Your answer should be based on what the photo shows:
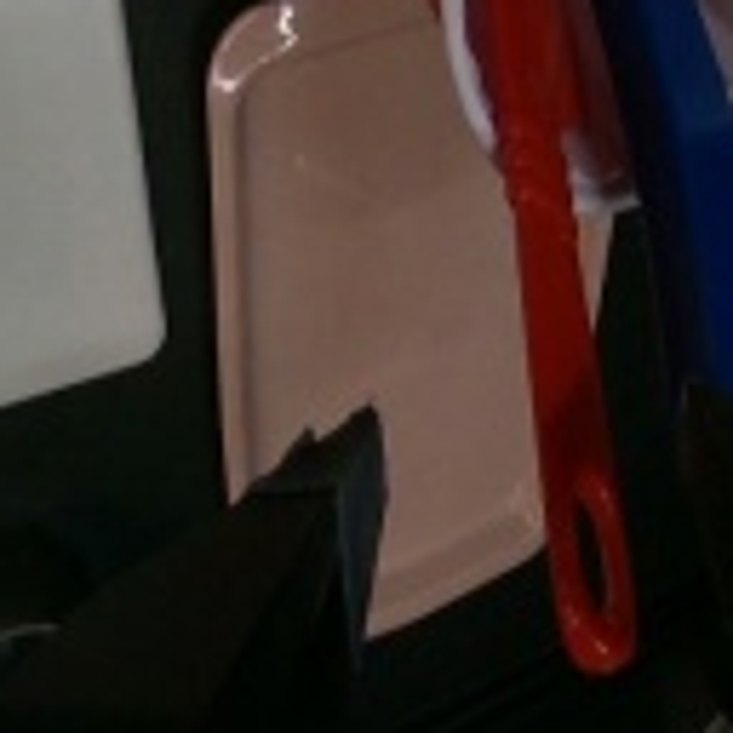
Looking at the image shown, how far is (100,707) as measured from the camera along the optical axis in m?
0.08

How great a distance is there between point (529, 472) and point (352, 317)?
12.1 cm

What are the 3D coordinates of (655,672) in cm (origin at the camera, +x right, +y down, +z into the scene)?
(17.3, 13.8, 52.1)

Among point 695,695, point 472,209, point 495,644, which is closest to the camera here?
point 472,209

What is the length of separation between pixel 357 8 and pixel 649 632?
0.35 m

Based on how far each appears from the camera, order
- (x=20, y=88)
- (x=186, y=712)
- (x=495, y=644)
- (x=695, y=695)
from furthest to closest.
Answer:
(x=695, y=695) → (x=495, y=644) → (x=20, y=88) → (x=186, y=712)

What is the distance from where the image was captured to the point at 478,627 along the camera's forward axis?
0.44 meters

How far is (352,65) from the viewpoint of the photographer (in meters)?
0.28

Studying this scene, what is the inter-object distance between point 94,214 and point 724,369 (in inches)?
7.47

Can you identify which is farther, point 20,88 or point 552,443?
point 20,88

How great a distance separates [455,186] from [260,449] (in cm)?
10.1

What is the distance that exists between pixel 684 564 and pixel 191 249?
34.0cm

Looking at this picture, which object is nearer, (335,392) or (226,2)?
(226,2)

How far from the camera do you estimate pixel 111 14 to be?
0.24m

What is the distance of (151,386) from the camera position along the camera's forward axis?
0.31 metres

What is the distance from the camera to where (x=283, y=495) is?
11.5 centimetres

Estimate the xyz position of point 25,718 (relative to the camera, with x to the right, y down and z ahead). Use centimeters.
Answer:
(-2.8, 2.2, 7.8)

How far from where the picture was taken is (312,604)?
11.0 cm

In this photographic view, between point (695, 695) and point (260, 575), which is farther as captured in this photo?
point (695, 695)

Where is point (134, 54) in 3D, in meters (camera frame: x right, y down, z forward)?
(-0.062, -0.064, 0.252)

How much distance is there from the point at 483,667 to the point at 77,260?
270mm

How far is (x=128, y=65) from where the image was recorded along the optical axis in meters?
0.25

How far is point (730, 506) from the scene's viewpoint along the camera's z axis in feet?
0.40
